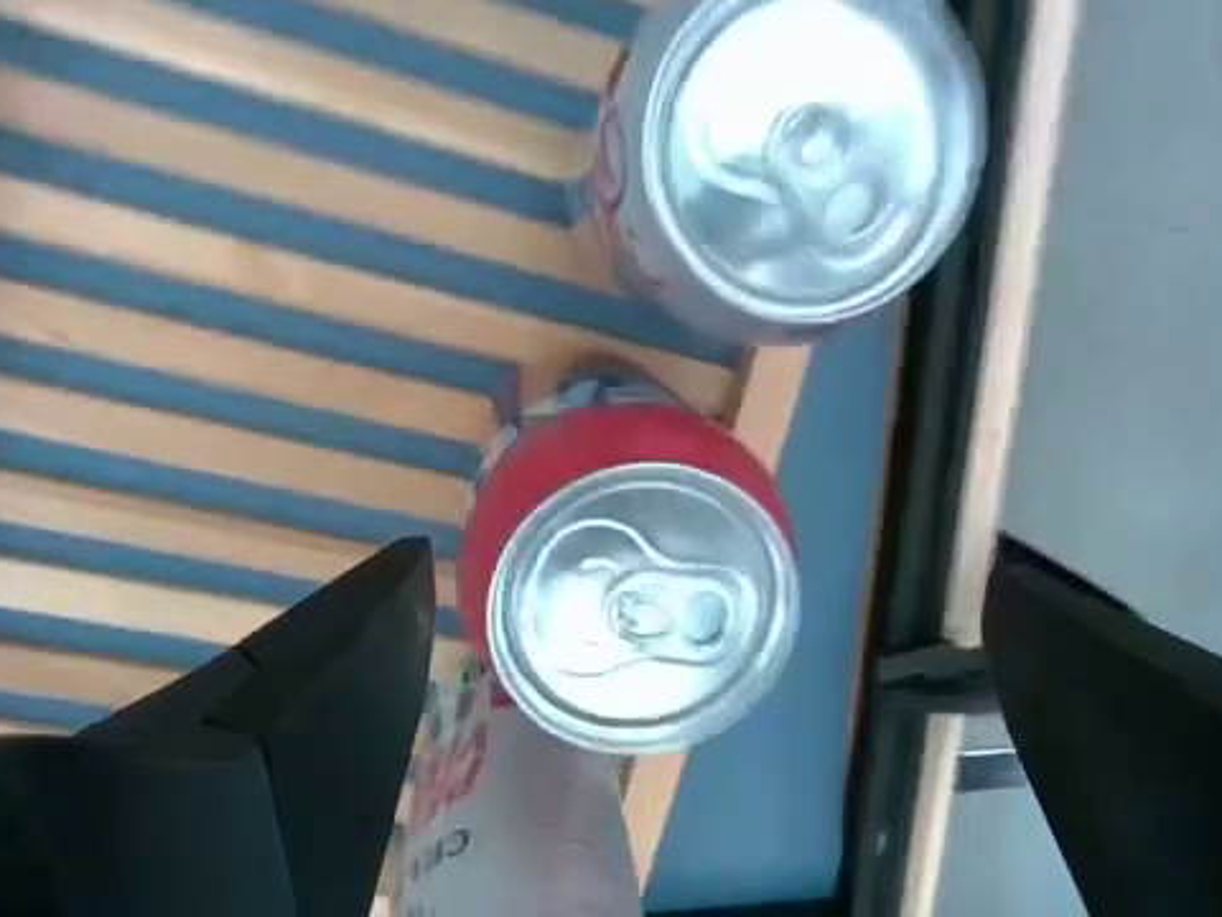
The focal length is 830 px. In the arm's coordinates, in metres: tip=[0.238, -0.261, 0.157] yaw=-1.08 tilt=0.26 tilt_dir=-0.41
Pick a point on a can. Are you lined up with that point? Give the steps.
Can: at (625, 551)
Spot straight below the gripper: (668, 536)
Gap right in the image ≈ -0.007 m
Gap up in the image ≈ -0.003 m
Image right, in the arm's axes = (cos(yaw), sin(yaw)) = (cos(-1.08), sin(-1.08)) = (0.471, -0.882)
Image up, in the arm's axes = (-sin(yaw), cos(yaw)) = (0.882, 0.471)
Move = gap right * image right + gap up * image up = -0.007 * (0.471, -0.882) + (-0.003) * (0.882, 0.471) = (-0.006, 0.005) m
Target = tip + move = (0.238, -0.261) + (-0.006, 0.005) = (0.232, -0.256) m
Length of the move = sqrt((-0.006)^2 + 0.005^2) = 0.008 m
Lined up (within 0.02 m)? 0.008 < 0.02, so yes
